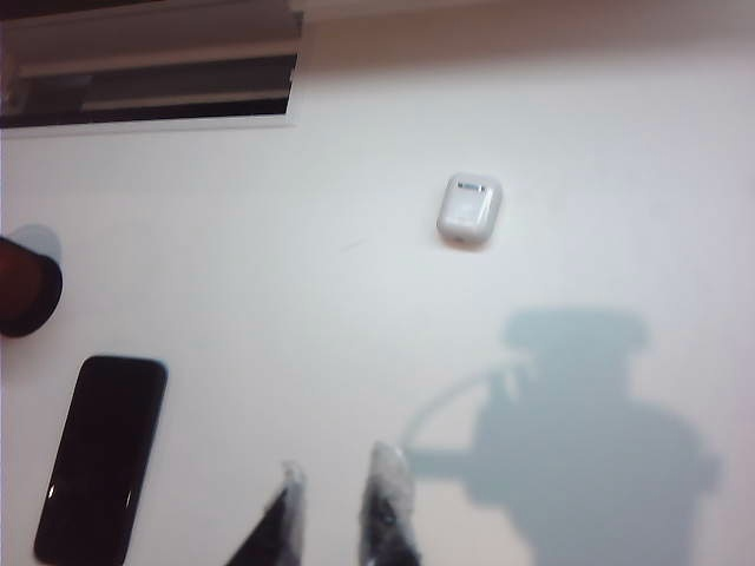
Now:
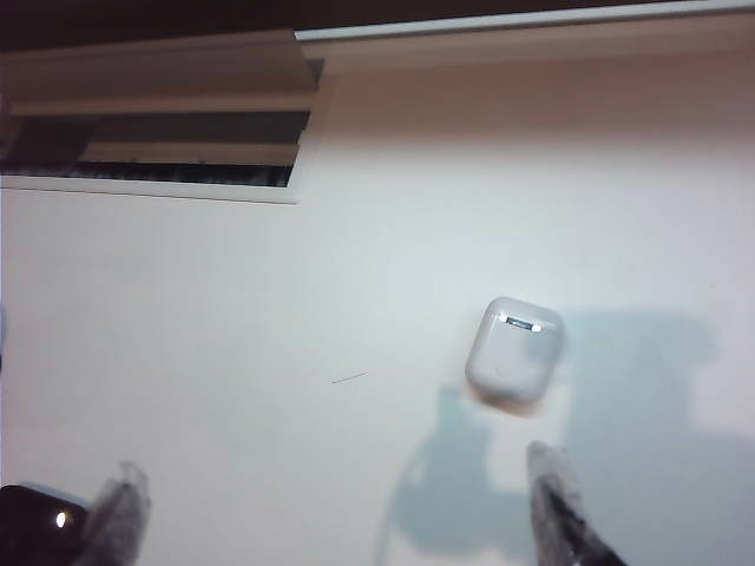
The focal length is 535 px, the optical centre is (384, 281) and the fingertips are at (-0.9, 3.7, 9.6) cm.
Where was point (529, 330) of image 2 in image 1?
[478, 190]
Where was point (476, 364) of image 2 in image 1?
[444, 217]
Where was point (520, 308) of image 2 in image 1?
[471, 178]
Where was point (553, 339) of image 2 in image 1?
[494, 194]
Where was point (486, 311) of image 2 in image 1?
[448, 183]
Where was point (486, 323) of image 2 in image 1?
[449, 190]
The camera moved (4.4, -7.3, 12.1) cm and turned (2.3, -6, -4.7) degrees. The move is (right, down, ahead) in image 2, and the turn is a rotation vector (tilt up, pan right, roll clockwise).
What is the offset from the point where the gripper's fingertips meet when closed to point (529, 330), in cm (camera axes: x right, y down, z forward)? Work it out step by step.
In image 1: (478, 190)
Lens distortion: small
Without the rotation = (478, 190) rotated by (-2.3, 6, 4.7) degrees = (543, 220)
Parallax in y = 220 - 330 = -110 px
Pixels from centre = 220 - 281 = -61 px
Depth = (focal length · move down - pixels from centre · move ahead) / parallax = (535 · (-7.3) - (-61) · 12.1) / (-110) = (-3905.5 - (-738.1)) / (-110) = -3167.4 / (-110) = 28.8 cm
Right of the camera = (x - centre x) · depth / focal length = (529 - 384) · 28.8 / 535 = 7.8 cm
Down from the camera = (y - centre y) · depth / focal length = (330 - 281) · 28.8 / 535 = 2.6 cm
From the fingertips = (right, down, depth) - fingertips = (7.8, 2.6, 28.8) - (-0.9, 3.7, 9.6) = (8.7, -1.1, 19.2) cm
Would the fingertips close on that exact spot? no
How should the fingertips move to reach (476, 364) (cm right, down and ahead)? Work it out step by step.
In image 1: (444, 217)
Lens distortion: small
Without the rotation = (444, 217) rotated by (-2.3, 6, 4.7) degrees = (505, 245)
Parallax in y = 245 - 364 = -119 px
Pixels from centre = 245 - 281 = -36 px
Depth = (focal length · move down - pixels from centre · move ahead) / parallax = (535 · (-7.3) - (-36) · 12.1) / (-119) = (-3905.5 - (-435.6)) / (-119) = -3469.9 / (-119) = 29.2 cm
Right of the camera = (x - centre x) · depth / focal length = (476 - 384) · 29.2 / 535 = 5.0 cm
Down from the camera = (y - centre y) · depth / focal length = (364 - 281) · 29.2 / 535 = 4.5 cm
From the fingertips = (right, down, depth) - fingertips = (5.0, 4.5, 29.2) - (-0.9, 3.7, 9.6) = (5.9, 0.8, 19.6) cm
Would the fingertips close on that exact spot? no
